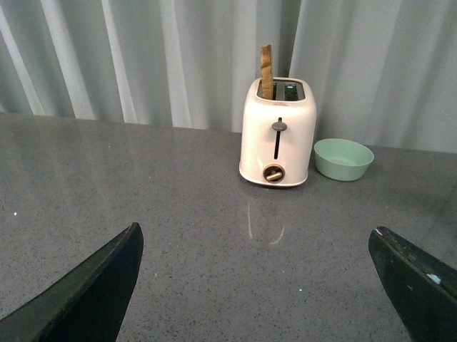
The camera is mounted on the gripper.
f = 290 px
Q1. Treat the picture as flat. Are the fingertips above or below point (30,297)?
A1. above

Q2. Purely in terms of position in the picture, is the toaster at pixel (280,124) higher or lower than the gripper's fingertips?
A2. higher

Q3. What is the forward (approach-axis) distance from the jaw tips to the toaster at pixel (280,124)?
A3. approximately 357 mm

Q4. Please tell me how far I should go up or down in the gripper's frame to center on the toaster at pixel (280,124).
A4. 88 mm down

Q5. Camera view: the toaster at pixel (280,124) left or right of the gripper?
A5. right

